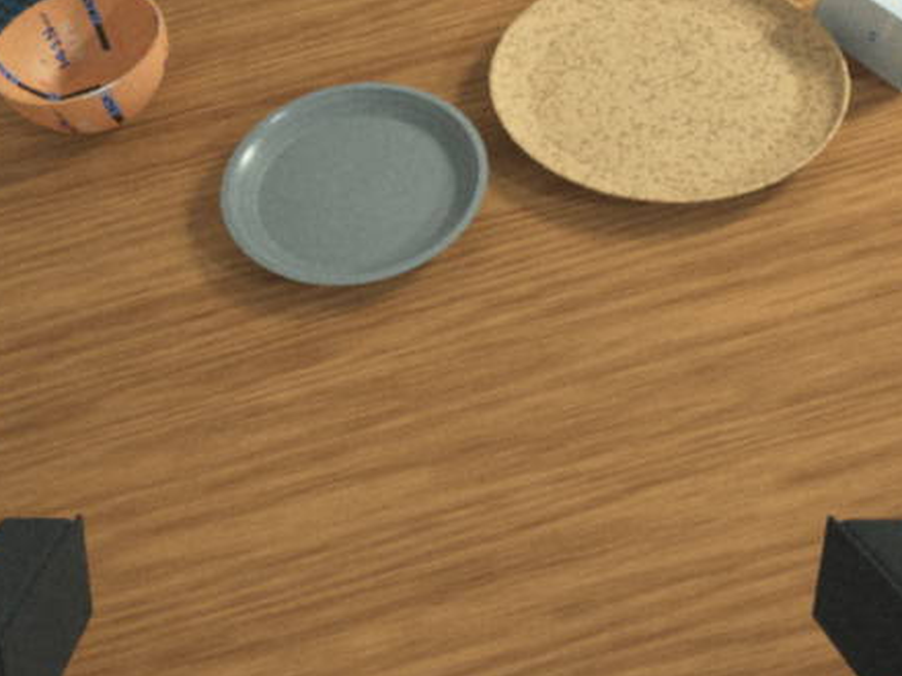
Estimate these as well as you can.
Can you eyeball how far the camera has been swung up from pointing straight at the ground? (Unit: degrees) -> 32
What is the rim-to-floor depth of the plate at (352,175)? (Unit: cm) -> 1.0
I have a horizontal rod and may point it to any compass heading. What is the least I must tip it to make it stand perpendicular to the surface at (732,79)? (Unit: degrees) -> 90
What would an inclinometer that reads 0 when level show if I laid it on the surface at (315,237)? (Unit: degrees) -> 0
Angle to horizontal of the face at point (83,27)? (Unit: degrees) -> 64
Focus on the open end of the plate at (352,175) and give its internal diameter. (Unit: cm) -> 12.7
